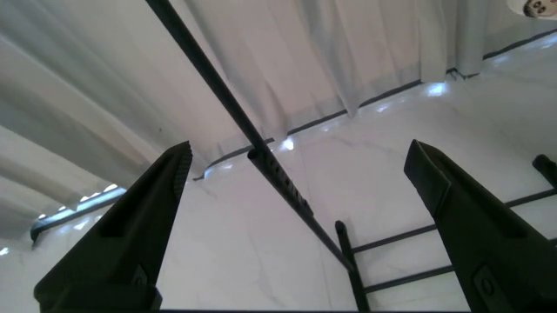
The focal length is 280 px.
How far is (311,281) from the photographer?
1.057 meters

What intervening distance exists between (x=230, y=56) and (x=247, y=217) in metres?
0.737

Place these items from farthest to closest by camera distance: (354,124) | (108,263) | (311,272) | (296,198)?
(354,124)
(311,272)
(296,198)
(108,263)

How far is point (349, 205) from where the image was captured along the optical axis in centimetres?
116.8

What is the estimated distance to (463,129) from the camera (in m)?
1.149

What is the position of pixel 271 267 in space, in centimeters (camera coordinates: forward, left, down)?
(115.6, 2.4, 45.2)

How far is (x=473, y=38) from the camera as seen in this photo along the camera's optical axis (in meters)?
1.124

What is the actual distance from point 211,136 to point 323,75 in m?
0.668

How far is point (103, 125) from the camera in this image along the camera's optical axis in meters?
1.400

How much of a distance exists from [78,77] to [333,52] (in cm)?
103.8

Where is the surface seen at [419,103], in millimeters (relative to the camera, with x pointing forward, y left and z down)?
(1315, -665, -254)

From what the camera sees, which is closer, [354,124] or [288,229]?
[288,229]

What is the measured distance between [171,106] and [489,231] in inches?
54.01

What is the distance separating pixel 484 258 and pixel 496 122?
1.253 metres

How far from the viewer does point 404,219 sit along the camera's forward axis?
1043 mm

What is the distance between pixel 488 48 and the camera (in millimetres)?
1257

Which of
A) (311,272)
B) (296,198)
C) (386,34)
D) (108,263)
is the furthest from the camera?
(386,34)

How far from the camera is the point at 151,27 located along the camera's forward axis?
1.043 m

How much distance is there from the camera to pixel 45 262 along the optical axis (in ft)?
5.852

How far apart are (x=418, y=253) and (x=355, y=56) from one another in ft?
2.817

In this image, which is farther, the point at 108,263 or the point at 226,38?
the point at 226,38

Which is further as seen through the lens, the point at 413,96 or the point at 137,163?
the point at 137,163

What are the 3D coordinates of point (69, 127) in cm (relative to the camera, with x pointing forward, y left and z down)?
(135.1, 100.5, -14.5)
